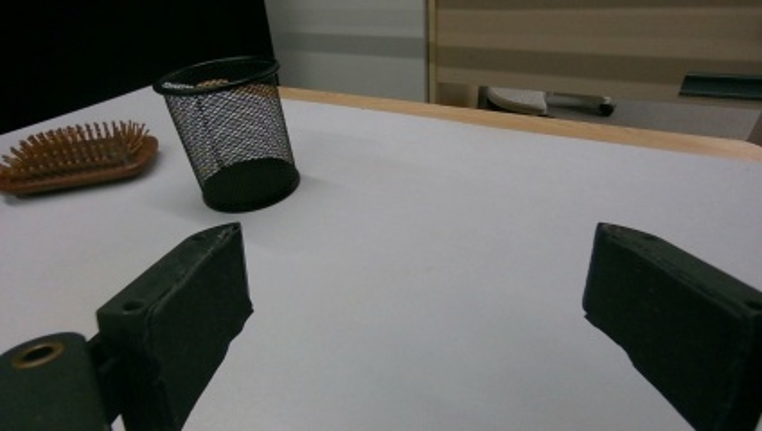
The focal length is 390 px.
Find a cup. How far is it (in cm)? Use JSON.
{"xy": [220, 94], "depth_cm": 25.8}
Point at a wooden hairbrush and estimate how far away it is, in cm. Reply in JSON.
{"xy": [74, 157], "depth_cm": 37.8}
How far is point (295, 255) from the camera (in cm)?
26.1
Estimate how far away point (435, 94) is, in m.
1.52
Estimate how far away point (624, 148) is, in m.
0.35
